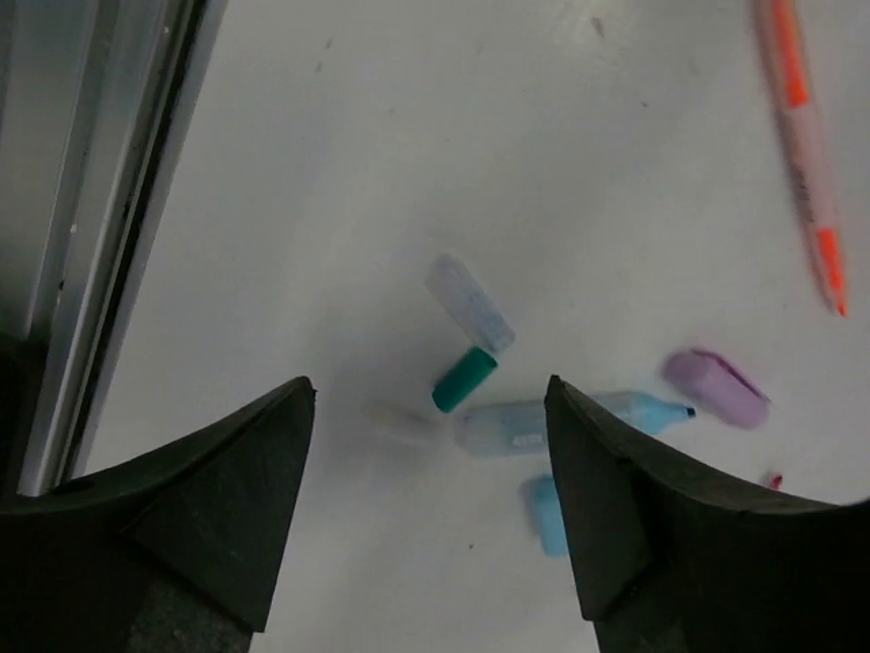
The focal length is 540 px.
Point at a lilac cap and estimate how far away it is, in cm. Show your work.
Position in the image: (702, 374)
Edge pixels: (674, 355), (765, 419)
Apparent span = sqrt((765 - 674)^2 + (419 - 355)^2) = 111 px
True span: about 4.6 cm
Distance from the camera = focal length * true span / apparent span = 540 * 4.6 / 111 = 22.4 cm
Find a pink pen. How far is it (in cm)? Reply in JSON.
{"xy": [783, 40], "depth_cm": 17.2}
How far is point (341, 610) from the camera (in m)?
0.31
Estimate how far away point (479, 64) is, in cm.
17.8
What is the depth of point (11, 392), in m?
0.23
